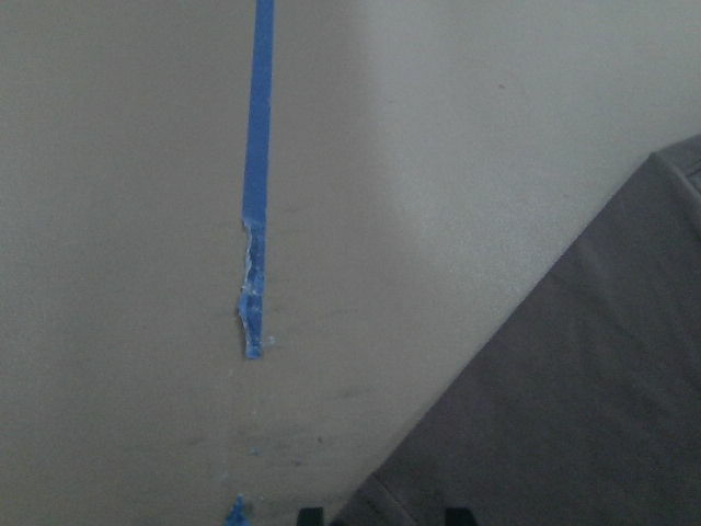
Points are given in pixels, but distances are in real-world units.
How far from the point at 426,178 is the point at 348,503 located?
5.36 inches

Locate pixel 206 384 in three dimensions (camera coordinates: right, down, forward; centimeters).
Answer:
(-4.9, 4.0, 17.4)

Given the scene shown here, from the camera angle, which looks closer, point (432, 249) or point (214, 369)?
point (214, 369)

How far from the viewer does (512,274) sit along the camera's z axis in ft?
0.672

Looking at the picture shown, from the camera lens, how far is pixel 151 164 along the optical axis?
0.220 m

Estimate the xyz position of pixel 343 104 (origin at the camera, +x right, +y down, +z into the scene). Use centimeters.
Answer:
(-0.4, -7.8, 24.6)

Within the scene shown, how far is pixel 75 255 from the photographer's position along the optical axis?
0.195m

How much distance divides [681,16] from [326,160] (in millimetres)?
246

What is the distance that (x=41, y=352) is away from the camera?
0.577 ft

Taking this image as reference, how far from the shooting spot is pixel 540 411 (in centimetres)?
17.8

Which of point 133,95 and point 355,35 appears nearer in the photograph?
point 133,95

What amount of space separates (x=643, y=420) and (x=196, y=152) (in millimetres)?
205

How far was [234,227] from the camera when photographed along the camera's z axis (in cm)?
20.7

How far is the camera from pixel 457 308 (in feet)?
0.641

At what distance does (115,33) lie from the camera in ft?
0.855

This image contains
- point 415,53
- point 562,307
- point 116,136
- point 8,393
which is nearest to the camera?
point 8,393

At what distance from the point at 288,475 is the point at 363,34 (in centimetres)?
22.3

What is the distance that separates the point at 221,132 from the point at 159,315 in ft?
0.302

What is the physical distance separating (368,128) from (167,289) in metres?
0.117

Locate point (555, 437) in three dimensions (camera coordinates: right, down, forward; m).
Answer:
(0.070, 0.059, 0.173)

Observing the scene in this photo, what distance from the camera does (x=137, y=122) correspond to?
9.11 inches

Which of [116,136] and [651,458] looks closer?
[651,458]

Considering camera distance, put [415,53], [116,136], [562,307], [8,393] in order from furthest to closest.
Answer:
[415,53] → [116,136] → [562,307] → [8,393]
